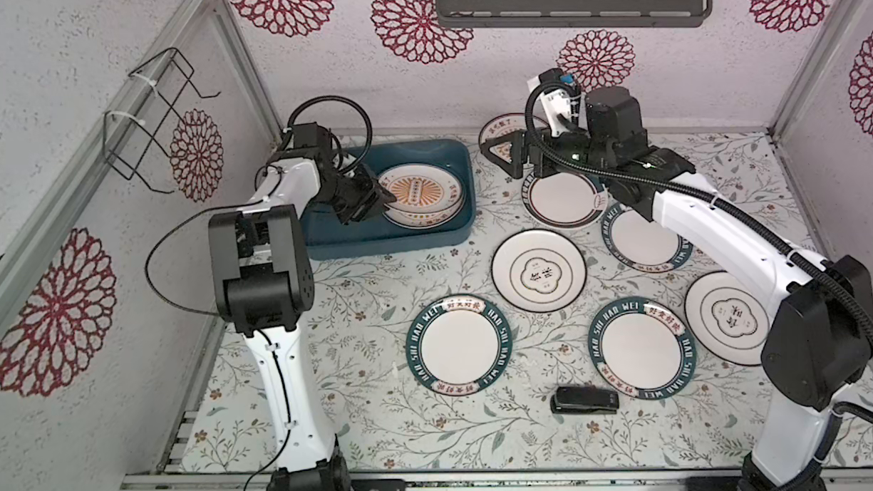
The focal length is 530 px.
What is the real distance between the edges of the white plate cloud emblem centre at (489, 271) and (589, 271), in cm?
18.6
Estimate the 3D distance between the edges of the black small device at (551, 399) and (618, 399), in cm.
10.8
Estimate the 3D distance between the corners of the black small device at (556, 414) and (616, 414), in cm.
9.5
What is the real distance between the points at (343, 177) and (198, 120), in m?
0.32
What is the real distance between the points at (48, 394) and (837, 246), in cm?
133.5
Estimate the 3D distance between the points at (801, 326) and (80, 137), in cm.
87.8
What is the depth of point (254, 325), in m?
0.61
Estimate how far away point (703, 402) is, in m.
0.85
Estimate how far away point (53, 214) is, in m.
0.63
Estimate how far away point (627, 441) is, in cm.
81.7
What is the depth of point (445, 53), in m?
1.13
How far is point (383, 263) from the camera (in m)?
1.02
